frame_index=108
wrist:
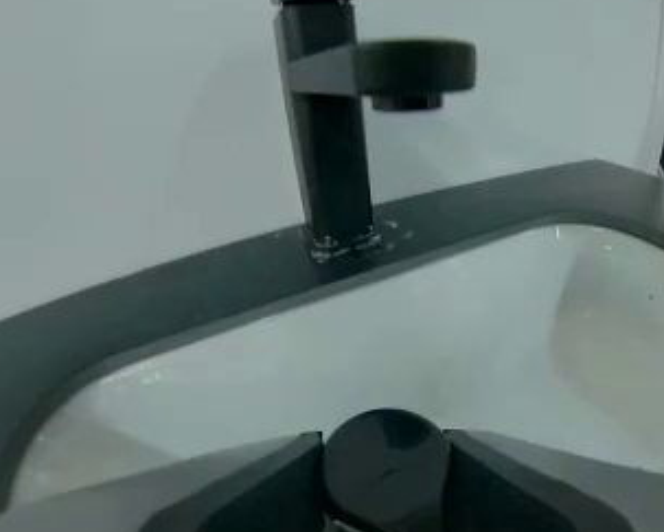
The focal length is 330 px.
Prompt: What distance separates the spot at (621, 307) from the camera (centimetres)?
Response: Roughly 20.6 centimeters

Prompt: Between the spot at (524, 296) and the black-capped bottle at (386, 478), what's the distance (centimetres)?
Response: Roughly 21.5 centimeters

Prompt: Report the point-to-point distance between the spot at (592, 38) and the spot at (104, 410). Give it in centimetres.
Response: Roughly 58.6 centimeters

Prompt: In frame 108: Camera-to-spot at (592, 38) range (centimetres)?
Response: Roughly 28.5 centimeters

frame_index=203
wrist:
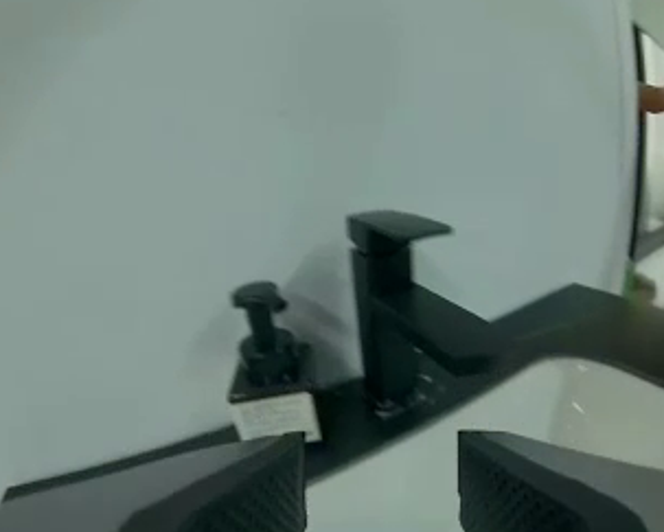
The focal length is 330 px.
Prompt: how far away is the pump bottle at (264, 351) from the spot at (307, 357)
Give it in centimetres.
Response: Roughly 4.6 centimeters

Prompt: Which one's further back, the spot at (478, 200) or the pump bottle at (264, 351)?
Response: The spot at (478, 200)

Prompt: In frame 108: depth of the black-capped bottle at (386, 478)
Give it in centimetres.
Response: Roughly 8.2 centimeters

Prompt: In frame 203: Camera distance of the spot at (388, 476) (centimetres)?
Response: Roughly 23.9 centimeters

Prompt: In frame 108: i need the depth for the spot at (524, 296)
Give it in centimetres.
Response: Roughly 23.9 centimeters

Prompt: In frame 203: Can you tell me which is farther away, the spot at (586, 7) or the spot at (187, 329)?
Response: The spot at (586, 7)

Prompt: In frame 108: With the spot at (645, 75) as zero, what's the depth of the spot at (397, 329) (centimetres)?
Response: Roughly -12.7 centimeters

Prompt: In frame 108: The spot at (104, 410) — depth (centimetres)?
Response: Roughly 16.1 centimeters

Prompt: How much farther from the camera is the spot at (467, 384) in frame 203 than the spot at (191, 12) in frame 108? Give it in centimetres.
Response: 10.8 centimeters

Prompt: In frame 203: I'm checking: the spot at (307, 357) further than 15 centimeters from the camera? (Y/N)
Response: Y

